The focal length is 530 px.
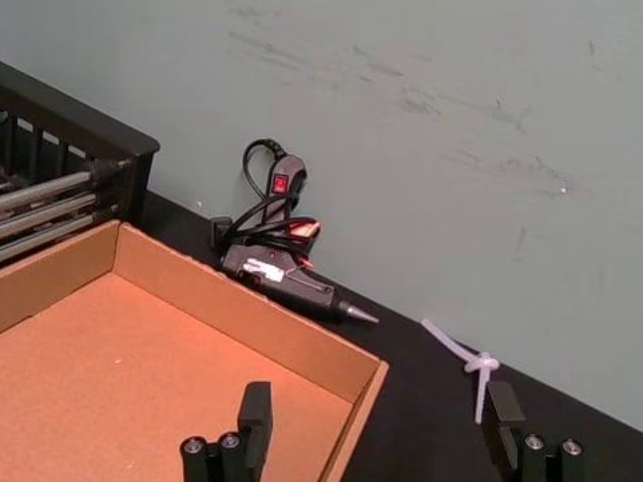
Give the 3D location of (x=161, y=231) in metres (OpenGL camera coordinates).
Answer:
(-0.130, 0.008, -0.439)

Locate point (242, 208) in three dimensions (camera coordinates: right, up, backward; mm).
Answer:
(-67, 28, -459)

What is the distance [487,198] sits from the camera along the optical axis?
374 millimetres

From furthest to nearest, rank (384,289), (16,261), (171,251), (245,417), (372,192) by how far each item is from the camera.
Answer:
(384,289) > (372,192) > (171,251) > (16,261) > (245,417)

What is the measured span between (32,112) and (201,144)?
127mm

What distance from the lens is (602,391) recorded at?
39.8 cm

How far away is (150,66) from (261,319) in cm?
24.3

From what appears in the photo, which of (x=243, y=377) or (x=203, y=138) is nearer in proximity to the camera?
(x=243, y=377)

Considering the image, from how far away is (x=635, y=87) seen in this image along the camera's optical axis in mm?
313

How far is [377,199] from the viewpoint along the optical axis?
1.334 ft

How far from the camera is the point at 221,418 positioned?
29.4cm

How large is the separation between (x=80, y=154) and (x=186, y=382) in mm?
183

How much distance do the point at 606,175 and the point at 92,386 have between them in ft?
1.109

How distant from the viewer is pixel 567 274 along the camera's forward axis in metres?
0.372

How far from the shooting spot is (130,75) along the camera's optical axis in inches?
17.91

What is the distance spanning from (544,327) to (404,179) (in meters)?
0.159

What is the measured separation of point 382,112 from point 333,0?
0.085 meters

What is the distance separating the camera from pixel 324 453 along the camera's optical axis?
29.6cm

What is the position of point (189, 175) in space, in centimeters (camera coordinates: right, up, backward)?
(-11.5, 5.7, -46.8)

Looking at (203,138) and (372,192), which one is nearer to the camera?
(372,192)

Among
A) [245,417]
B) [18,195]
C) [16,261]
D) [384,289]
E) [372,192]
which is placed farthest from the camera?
[384,289]

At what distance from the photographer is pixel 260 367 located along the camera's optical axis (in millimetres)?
338

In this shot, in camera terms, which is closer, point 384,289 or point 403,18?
point 403,18
